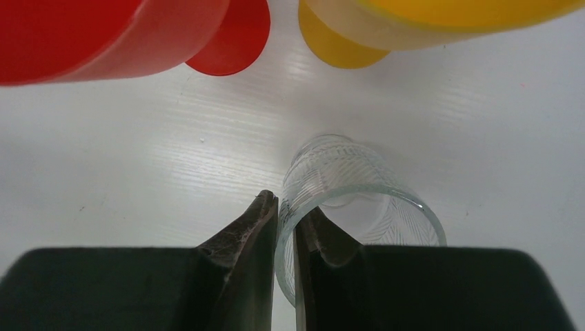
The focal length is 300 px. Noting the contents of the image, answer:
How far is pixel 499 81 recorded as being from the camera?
20.9 centimetres

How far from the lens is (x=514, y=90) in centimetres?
20.9

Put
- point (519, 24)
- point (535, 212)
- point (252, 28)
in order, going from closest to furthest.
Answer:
point (519, 24) → point (252, 28) → point (535, 212)

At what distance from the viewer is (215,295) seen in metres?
0.045

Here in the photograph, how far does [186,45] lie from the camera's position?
3.56 inches

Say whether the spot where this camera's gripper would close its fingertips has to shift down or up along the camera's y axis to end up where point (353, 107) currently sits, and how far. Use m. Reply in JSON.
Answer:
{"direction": "up", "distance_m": 0.060}

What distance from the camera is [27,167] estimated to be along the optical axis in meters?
0.244

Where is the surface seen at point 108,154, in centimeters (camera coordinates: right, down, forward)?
(-14.6, -0.8, 23.7)

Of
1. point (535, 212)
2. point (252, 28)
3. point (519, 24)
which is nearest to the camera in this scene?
point (519, 24)

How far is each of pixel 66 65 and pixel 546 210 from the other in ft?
0.995

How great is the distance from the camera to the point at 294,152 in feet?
0.751

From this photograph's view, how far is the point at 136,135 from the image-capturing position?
23.2 cm

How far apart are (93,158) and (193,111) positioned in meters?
0.094

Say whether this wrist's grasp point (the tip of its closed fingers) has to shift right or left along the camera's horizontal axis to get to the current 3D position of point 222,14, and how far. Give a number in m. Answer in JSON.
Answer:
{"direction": "left", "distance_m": 0.021}

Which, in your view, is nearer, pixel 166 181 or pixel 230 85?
pixel 230 85

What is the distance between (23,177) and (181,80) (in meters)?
0.162

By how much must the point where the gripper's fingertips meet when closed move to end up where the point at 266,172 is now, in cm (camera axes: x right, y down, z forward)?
(-1.6, -1.2, 8.4)

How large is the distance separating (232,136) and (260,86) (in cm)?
4.3

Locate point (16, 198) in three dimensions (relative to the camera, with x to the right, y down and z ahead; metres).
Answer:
(-0.234, 0.029, 0.251)

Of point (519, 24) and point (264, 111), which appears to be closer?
point (519, 24)

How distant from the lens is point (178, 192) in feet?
0.793

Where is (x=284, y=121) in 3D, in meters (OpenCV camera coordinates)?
(-0.004, -0.032, 0.224)

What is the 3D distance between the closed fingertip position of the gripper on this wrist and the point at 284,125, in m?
0.089

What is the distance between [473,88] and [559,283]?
0.591 ft

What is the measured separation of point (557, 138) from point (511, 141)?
0.033 metres

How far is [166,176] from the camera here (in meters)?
0.239
